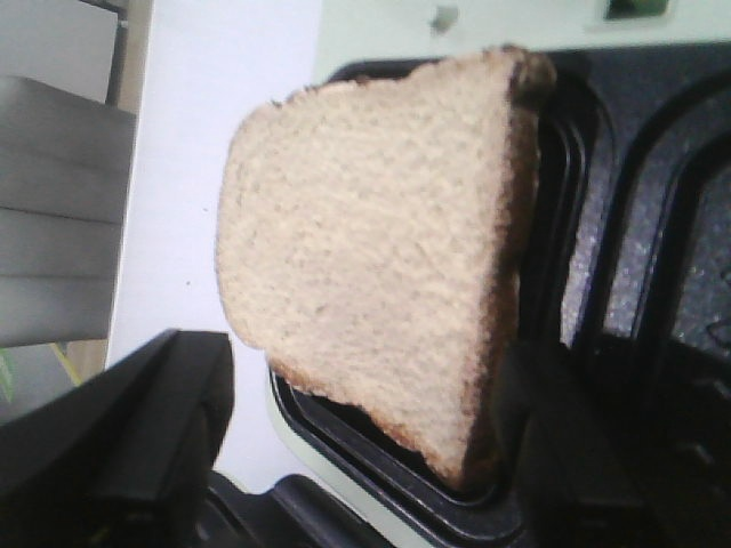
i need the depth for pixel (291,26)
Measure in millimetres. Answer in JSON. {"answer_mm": 348}
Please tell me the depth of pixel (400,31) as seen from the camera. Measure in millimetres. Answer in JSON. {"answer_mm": 188}
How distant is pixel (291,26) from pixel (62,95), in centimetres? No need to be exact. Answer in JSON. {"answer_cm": 83}
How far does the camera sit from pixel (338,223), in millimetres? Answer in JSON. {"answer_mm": 182}
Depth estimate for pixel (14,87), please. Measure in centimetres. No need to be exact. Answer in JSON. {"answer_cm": 96}
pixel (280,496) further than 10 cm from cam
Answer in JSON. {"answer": true}
